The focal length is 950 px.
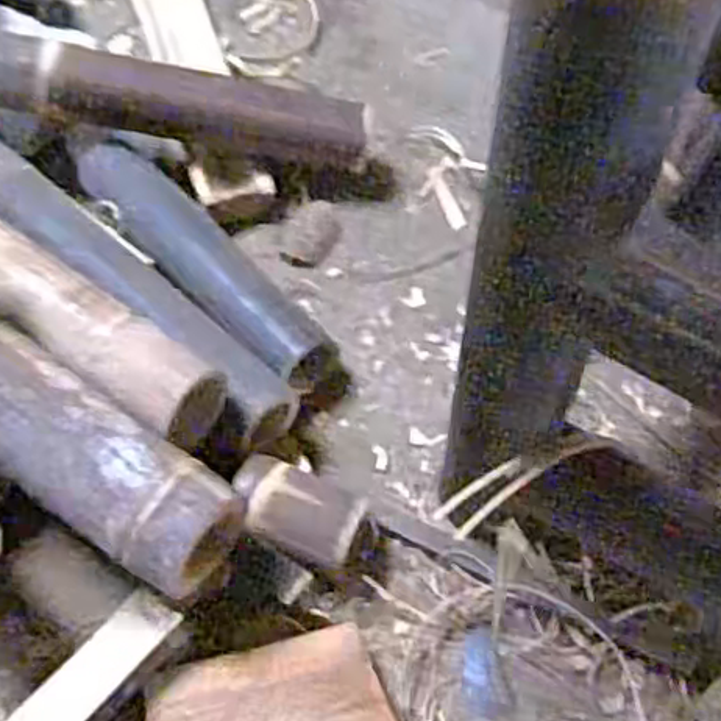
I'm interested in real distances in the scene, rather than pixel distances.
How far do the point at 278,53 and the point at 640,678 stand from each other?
67.7 centimetres

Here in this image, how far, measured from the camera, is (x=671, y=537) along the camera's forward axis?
0.669 meters

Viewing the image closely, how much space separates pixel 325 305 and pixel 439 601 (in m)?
0.286

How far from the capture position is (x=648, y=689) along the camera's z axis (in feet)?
2.133

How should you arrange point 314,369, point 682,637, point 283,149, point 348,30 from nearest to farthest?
point 682,637, point 314,369, point 283,149, point 348,30

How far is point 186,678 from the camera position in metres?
0.636

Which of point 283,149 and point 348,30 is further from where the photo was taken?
point 348,30

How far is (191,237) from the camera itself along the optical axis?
85.1 cm

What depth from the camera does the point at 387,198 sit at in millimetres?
917

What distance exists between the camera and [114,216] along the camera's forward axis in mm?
849

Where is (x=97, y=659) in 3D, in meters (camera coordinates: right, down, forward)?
(-0.183, 0.208, 0.640)

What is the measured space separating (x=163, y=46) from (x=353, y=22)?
196mm

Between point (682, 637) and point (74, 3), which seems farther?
point (74, 3)

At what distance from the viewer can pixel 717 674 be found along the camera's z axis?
25.35 inches

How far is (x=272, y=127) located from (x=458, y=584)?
17.09 inches

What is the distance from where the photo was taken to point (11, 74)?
0.845 meters

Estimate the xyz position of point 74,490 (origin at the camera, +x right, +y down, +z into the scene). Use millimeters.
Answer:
(-187, 87, 620)

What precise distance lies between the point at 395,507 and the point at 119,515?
0.233 m

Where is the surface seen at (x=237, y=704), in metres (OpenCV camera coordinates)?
(-0.084, 0.235, 0.623)

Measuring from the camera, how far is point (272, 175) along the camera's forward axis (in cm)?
88.6

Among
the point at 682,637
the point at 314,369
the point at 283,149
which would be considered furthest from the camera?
the point at 283,149

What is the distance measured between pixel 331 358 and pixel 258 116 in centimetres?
22.7

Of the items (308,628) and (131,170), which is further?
(131,170)
